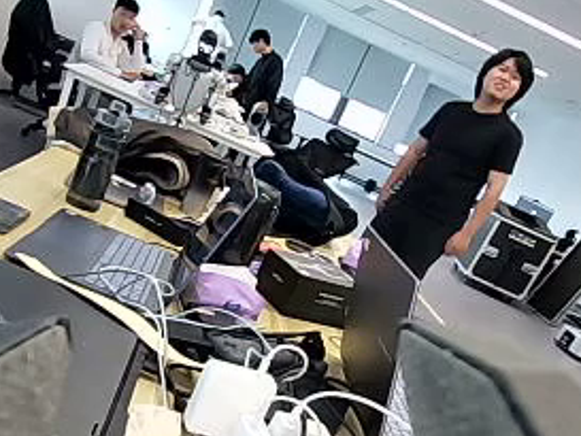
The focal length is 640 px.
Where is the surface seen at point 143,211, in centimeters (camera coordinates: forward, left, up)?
(142.3, 32.6, 1.5)

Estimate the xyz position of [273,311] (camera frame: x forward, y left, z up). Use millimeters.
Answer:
(1274, 35, -186)

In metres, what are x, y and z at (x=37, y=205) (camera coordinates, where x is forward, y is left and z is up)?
(1.221, 0.487, 0.025)

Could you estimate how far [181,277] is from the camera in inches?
42.66

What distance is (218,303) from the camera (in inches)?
41.29

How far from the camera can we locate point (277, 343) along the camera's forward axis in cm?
101.7

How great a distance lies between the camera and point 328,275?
134.9cm

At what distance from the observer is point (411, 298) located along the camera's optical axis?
31.85 inches

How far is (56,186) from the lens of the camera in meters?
1.41

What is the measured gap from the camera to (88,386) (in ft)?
2.10

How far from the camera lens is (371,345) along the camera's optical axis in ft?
3.15

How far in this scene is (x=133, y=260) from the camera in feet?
3.68
